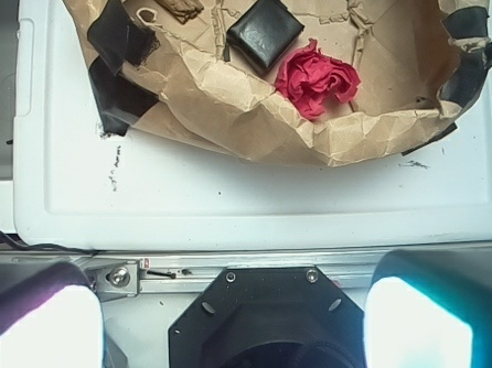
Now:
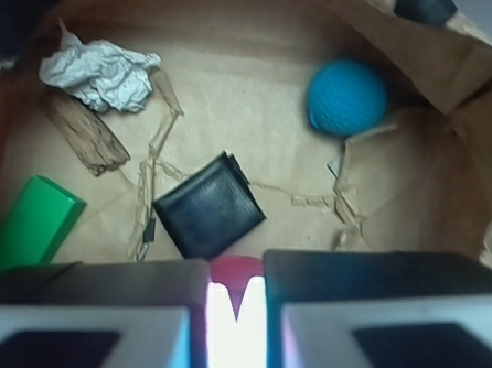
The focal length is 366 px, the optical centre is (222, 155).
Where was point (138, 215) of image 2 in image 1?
[217, 41]
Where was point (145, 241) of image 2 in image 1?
[225, 60]
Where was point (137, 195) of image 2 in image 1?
[213, 30]
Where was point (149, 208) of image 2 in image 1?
[224, 35]
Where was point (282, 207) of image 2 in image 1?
[314, 26]
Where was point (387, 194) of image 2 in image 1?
[385, 5]
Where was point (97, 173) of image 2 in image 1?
[183, 21]
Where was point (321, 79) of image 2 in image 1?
out of view
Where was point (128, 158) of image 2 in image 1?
[203, 7]
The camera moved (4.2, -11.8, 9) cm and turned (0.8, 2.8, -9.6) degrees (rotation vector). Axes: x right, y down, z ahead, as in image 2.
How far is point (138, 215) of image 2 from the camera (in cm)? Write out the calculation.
Match in image 1: (217, 41)
Lens distortion: small
With the camera's turn undone = (217, 41) rotated by (-0.8, -2.8, 9.6) degrees = (218, 46)
Parallax in y = 46 - 215 = -169 px
Pixels from centre = 46 - 155 = -109 px
Depth = (focal length * move down - pixels from centre * move ahead) / parallax = (366 * (-11.8) - (-109) * 9) / (-169) = (-4318.8 - (-981)) / (-169) = -3337.8 / (-169) = 19.8 cm
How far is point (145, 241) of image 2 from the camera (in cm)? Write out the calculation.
Match in image 1: (225, 60)
Lens distortion: small
With the camera's turn undone = (225, 60) rotated by (-0.8, -2.8, 9.6) degrees = (223, 66)
Parallax in y = 66 - 241 = -175 px
Pixels from centre = 66 - 155 = -89 px
Depth = (focal length * move down - pixels from centre * move ahead) / parallax = (366 * (-11.8) - (-89) * 9) / (-175) = (-4318.8 - (-801)) / (-175) = -3517.8 / (-175) = 20.1 cm
